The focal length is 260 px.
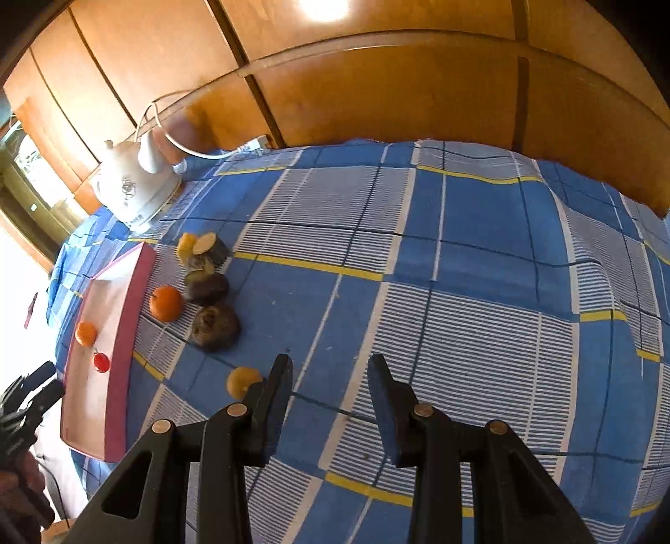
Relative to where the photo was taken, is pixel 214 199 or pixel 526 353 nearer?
pixel 526 353

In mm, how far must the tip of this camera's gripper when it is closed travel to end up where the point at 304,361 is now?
67

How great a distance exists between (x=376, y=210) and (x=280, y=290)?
0.408ft

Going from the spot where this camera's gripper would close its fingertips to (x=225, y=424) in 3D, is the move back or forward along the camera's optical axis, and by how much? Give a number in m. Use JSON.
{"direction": "back", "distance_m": 0.061}

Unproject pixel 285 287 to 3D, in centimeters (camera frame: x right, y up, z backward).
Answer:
(-4.0, 0.4, -23.0)

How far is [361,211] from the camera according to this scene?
9.98 inches

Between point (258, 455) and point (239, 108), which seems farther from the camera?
point (239, 108)

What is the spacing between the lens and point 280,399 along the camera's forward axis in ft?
0.299

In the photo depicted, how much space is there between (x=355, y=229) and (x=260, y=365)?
15.2 cm

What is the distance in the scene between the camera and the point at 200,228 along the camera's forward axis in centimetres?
31.6

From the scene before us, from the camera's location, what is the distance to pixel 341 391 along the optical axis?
0.172 m

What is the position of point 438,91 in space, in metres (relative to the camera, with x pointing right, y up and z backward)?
(0.141, 0.262, -0.236)

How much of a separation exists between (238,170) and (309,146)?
12.8 centimetres

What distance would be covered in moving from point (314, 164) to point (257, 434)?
336mm

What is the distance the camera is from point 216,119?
0.373m

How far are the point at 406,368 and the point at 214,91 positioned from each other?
503mm

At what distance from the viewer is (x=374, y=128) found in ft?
1.061

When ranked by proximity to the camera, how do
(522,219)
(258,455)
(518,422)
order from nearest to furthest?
(258,455)
(518,422)
(522,219)

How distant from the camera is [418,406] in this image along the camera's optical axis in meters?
0.083

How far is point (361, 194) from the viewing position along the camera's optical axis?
266 millimetres

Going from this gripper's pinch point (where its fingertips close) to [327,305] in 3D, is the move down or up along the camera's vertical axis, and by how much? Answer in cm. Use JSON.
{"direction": "up", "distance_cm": 2.6}

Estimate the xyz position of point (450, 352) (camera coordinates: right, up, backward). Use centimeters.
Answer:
(8.5, -4.2, -16.4)

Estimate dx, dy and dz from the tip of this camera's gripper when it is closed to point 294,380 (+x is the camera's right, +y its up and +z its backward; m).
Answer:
(-0.028, -0.029, -0.055)

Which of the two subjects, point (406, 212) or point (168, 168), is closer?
point (406, 212)

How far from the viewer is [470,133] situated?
269 mm

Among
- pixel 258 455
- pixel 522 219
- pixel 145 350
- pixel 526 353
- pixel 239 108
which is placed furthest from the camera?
pixel 239 108

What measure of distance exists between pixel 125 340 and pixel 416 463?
0.315 m
